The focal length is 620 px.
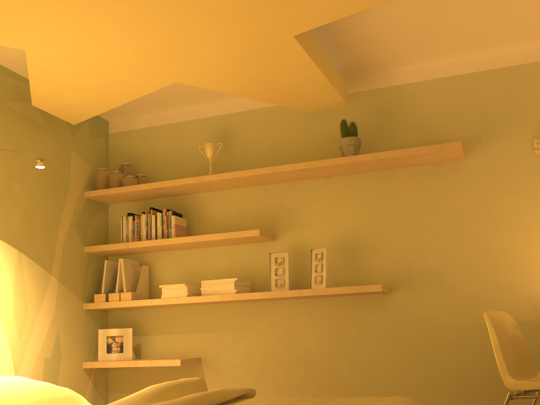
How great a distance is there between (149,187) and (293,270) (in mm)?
1150

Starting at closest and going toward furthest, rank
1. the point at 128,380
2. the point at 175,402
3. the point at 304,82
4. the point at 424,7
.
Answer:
the point at 175,402, the point at 424,7, the point at 304,82, the point at 128,380

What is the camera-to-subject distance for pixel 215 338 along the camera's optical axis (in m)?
4.25

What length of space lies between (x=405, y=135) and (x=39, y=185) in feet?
7.87

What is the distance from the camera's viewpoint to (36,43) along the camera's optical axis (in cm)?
305

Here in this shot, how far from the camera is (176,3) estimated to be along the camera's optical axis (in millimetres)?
2748

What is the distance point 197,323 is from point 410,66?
7.39 ft

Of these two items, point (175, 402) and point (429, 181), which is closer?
point (175, 402)

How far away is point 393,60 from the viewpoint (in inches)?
158

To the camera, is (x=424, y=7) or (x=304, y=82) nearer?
(x=424, y=7)

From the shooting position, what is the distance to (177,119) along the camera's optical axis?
467 centimetres

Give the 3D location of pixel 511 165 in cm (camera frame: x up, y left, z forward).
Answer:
(22, -147, 380)

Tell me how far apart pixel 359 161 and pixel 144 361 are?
1.91 m

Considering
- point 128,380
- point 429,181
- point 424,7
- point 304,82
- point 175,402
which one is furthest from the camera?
point 128,380

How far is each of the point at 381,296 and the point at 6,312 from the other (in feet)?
7.46

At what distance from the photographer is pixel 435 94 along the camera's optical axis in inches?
159

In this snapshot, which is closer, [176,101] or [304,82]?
[304,82]

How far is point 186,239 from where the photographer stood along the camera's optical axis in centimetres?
413

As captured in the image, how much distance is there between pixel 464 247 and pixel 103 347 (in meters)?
2.50

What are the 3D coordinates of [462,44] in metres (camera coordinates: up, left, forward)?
(0.96, -1.17, 3.82)

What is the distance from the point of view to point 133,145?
476 cm

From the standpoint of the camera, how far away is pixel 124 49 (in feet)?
10.3

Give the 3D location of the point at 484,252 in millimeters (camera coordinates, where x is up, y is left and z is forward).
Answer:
(-305, -1301, 3764)
